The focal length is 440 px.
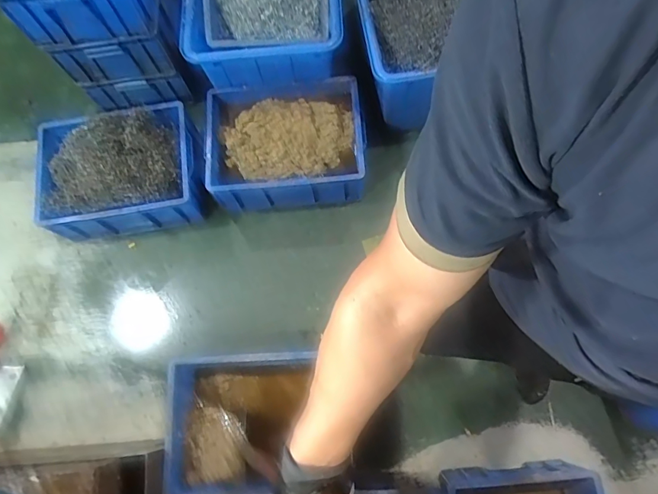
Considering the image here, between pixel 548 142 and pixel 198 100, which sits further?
pixel 198 100

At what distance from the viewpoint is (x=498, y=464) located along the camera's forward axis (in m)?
1.207

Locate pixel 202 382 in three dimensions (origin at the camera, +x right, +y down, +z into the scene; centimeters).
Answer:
(-36.9, 39.5, 126.6)

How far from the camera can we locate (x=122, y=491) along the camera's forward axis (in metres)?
1.018

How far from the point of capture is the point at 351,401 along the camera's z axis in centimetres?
42.2

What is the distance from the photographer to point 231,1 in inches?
48.03

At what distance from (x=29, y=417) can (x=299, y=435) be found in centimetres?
122.6

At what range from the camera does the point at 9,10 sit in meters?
1.083

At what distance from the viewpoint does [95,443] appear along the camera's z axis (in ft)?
4.119

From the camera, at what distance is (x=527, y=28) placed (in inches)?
7.64

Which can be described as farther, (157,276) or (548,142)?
(157,276)

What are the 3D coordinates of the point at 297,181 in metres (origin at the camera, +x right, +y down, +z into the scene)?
(-0.094, -0.190, 1.283)

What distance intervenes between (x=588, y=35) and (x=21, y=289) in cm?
161.2

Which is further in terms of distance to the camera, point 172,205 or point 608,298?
point 172,205

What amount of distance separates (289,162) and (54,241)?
793mm

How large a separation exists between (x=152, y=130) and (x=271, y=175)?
381 mm

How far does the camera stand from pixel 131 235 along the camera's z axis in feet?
4.695

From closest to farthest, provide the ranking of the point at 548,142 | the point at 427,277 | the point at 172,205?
the point at 548,142 → the point at 427,277 → the point at 172,205

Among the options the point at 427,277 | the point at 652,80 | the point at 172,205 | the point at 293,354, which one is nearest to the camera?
the point at 652,80

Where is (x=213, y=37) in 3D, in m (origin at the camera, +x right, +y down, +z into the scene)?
(-0.340, -0.613, 1.301)

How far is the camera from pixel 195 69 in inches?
54.28

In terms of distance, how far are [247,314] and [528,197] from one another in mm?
1182

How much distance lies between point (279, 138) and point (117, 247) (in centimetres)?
63.4
